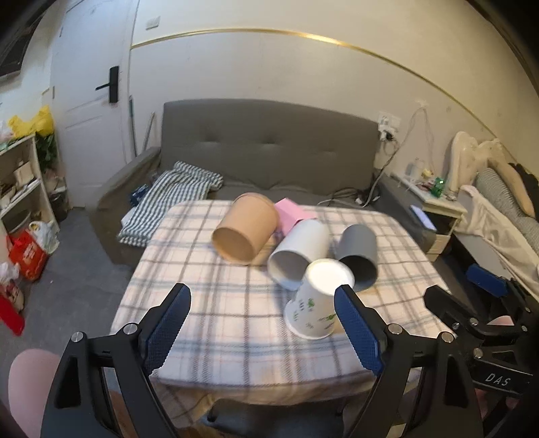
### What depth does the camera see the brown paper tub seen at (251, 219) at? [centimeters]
30

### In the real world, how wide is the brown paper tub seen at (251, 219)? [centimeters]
7

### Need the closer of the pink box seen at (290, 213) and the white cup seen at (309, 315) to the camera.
white cup

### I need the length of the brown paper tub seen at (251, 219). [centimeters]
12

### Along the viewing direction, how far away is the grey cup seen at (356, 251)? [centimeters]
26

